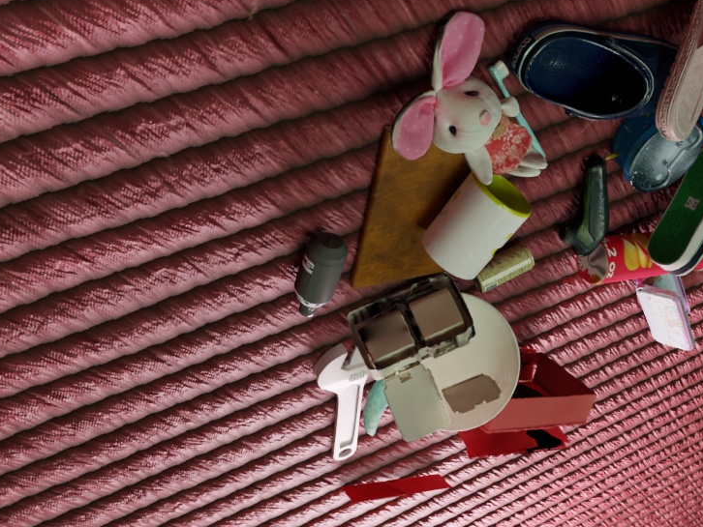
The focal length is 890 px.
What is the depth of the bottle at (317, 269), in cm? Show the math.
Opposite edges: (331, 233), (307, 316)
Real size across the line of sight: about 9.8 cm
Apparent size = sqrt((331 - 307)^2 + (316 - 233)^2) = 86 px
Depth = focal length * real size / apparent size = 890 * 9.8 / 86 = 101.4 cm
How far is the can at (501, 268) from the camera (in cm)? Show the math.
Opposite edges: (475, 280), (531, 252)
Real size across the line of sight: about 8.3 cm
Apparent size = sqrt((531 - 475)^2 + (280 - 252)^2) = 63 px
Depth = focal length * real size / apparent size = 890 * 8.3 / 63 = 117.3 cm
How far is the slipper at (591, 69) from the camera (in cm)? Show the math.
Opposite edges: (507, 59), (663, 86)
Real size across the line of sight: about 17.6 cm
Apparent size = sqrt((663 - 507)^2 + (86 - 59)^2) = 158 px
Depth = focal length * real size / apparent size = 890 * 17.6 / 158 = 99.1 cm
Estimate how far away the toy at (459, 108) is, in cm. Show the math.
Opposite edges: (480, 19), (480, 183)
Real size across the line of sight: about 16.9 cm
Apparent size = 183 - 19 = 164 px
Depth = focal length * real size / apparent size = 890 * 16.9 / 164 = 91.7 cm
